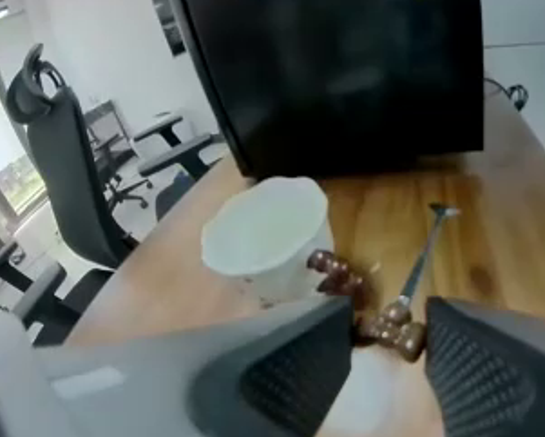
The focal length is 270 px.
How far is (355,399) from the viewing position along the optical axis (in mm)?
175

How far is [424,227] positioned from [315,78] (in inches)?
8.30

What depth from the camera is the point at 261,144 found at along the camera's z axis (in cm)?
39.9

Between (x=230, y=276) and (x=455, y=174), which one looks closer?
(x=230, y=276)

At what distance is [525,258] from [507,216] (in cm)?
5.6

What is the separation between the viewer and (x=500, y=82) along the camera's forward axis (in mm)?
953

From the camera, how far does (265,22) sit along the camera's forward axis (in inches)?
10.72

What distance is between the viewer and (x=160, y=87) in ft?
9.256

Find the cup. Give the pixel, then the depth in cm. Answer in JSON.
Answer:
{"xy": [265, 227], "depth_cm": 27.0}

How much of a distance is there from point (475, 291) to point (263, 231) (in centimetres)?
19.7

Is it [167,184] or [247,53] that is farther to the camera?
[167,184]

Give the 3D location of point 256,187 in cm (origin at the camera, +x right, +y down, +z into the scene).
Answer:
(-1.6, -2.8, 26.6)

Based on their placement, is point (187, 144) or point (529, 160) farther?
point (187, 144)

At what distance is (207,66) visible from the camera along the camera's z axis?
1.142 feet

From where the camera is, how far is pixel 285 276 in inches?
7.67

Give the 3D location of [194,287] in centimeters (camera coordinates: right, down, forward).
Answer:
(-9.1, 7.8, 33.4)

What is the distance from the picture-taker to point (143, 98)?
304.6 cm

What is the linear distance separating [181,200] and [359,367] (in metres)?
0.421
